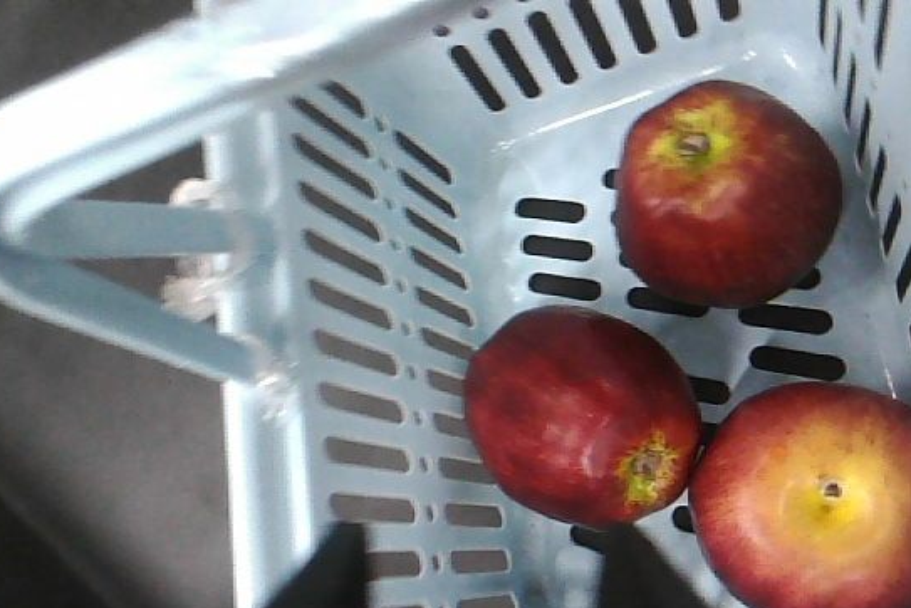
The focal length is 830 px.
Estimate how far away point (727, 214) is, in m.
0.260
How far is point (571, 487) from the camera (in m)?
0.262
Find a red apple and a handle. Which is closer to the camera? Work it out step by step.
Red apple: pixel (583, 419), depth ≈ 26.3 cm
Handle: pixel (165, 91), depth ≈ 12.0 cm
Depths: 12.0 < 26.3
Closer: handle
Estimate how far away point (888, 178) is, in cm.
25.7
